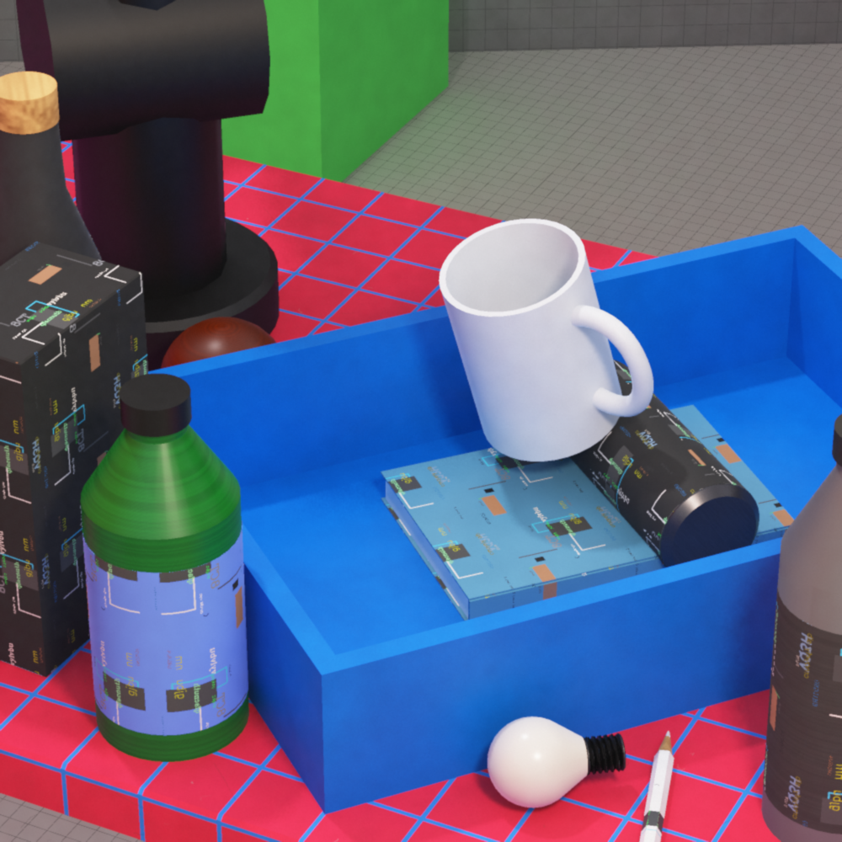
1. Need depth of the bottle near (x=165, y=583) from the camera. Answer in a sentence.
The depth is 4.3 ft.
2. I'd like the distance from the camera to the box near (x=56, y=434). Tell me briefly.
Approximately 4.5 ft.
3. Is distance camera to the mug near (x=542, y=347) smaller than 10 ft?
Yes.
4. Give me the range from the camera to the bulb near (x=547, y=760). Tell me briefly.
Looks like 4.3 ft.
5. Give an estimate of the distance between the bottle near (x=165, y=583) and the box near (x=56, y=434). Tell me briefly.
Just about 0.3 ft.
